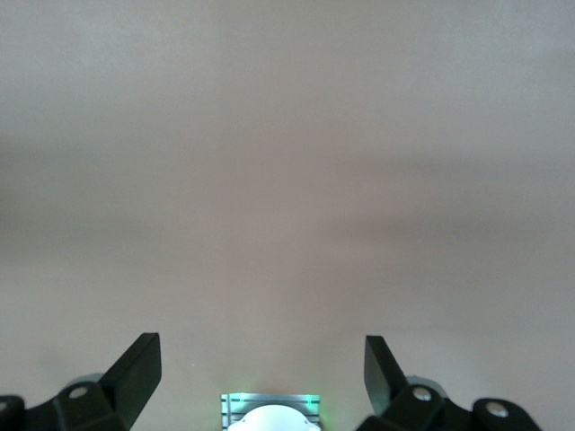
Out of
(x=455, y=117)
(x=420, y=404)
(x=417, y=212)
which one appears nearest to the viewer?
(x=420, y=404)

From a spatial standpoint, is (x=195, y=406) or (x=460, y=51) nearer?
(x=460, y=51)

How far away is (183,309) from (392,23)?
54.7 cm

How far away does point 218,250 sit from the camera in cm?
56.7

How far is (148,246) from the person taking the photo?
0.564 m

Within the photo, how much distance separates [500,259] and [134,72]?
63.5 cm

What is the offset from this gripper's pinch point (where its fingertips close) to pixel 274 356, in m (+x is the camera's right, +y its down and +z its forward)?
(-0.018, 0.200, 0.483)

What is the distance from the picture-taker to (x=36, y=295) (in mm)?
595

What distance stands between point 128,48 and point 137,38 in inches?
0.75

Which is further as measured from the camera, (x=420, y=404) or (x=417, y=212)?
(x=417, y=212)

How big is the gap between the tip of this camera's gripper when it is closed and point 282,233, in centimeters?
39.5

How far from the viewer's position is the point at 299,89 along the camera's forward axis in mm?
480

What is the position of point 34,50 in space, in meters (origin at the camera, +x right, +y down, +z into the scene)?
(-0.340, -0.222, 0.460)

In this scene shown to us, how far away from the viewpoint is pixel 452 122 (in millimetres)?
498

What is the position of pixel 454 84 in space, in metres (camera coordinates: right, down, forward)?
(0.229, -0.184, 0.480)

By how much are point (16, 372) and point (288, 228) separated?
595mm

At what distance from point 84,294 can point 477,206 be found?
0.669 m

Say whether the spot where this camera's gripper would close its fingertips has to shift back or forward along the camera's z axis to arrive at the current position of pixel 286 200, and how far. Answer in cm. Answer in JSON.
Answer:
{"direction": "forward", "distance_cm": 37.4}

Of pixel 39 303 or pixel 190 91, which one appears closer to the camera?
pixel 190 91

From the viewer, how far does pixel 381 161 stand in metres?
0.517

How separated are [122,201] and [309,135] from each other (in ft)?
0.998

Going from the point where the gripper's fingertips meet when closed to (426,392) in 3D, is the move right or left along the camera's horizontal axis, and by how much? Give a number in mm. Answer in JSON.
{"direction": "right", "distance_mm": 52}

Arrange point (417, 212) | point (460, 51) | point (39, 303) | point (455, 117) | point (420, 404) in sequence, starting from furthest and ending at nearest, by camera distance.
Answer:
point (39, 303), point (417, 212), point (455, 117), point (460, 51), point (420, 404)

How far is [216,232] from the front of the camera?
55.6 centimetres

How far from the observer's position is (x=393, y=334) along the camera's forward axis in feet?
2.071

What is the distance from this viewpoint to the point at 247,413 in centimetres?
70.1

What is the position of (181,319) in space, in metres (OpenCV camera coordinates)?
(-0.193, 0.182, 0.615)
